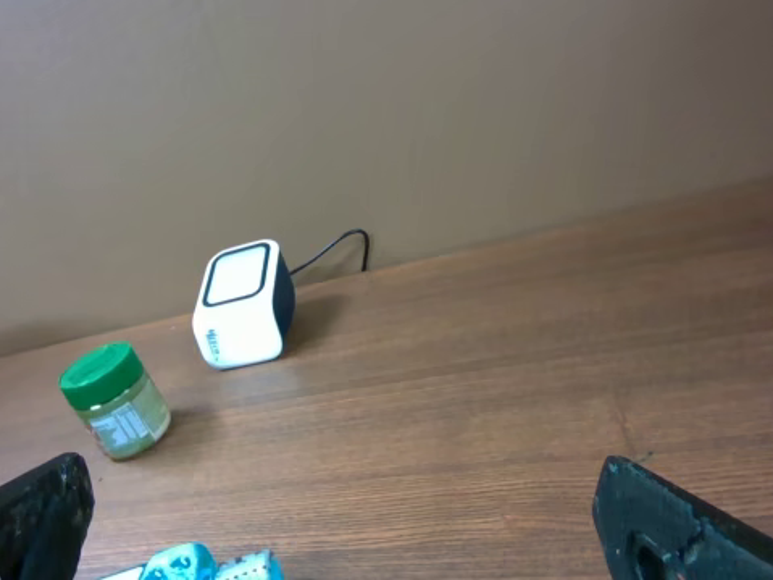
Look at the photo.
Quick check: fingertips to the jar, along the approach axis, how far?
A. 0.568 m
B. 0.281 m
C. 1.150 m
B
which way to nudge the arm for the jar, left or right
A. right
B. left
B
